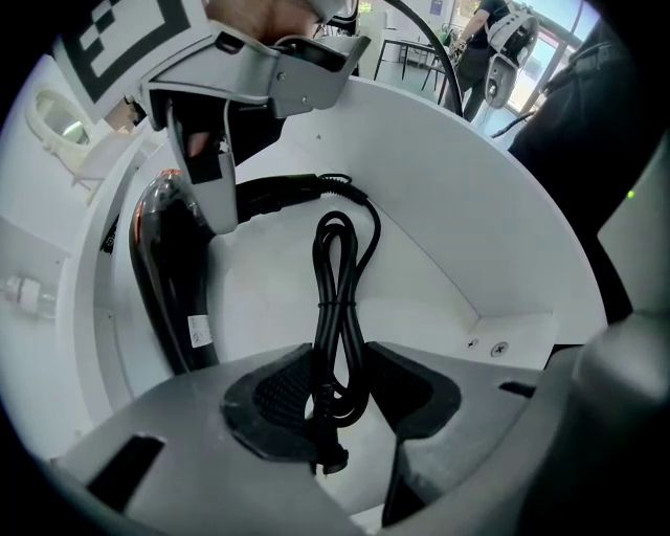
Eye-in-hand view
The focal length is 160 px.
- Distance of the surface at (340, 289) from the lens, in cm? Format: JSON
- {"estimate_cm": 10.1}
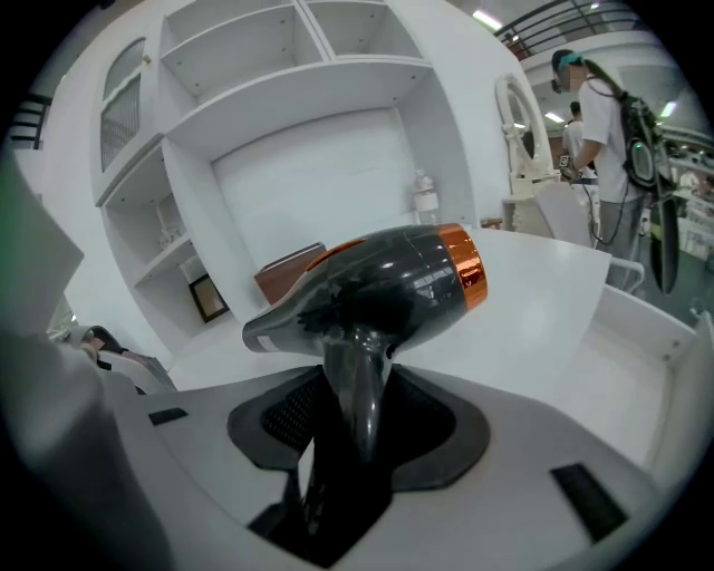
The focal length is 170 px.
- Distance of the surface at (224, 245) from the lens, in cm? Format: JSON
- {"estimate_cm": 37.4}
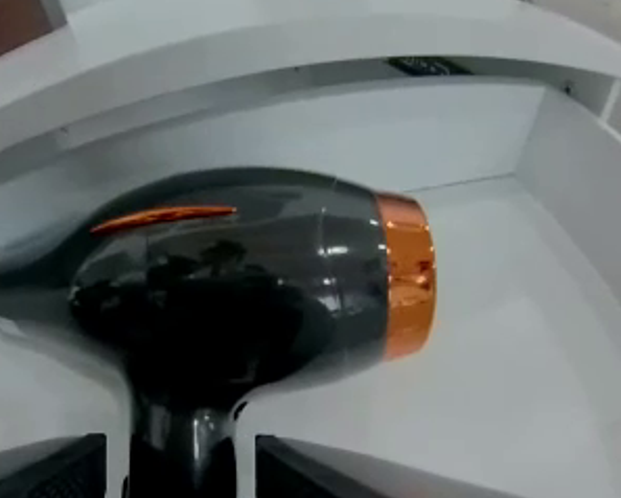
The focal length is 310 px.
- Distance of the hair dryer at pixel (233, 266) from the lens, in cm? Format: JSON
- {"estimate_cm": 8.9}
